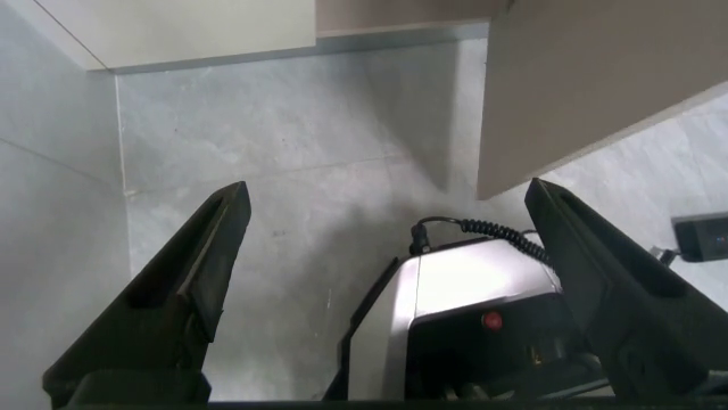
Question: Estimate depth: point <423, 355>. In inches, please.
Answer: It's 21.6 inches away.

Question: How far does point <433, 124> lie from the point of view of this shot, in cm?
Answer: About 87.1 centimetres.

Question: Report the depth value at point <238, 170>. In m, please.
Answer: It's roughly 0.807 metres from the lens.

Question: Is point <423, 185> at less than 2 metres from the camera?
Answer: Yes.

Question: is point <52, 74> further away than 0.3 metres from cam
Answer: Yes.

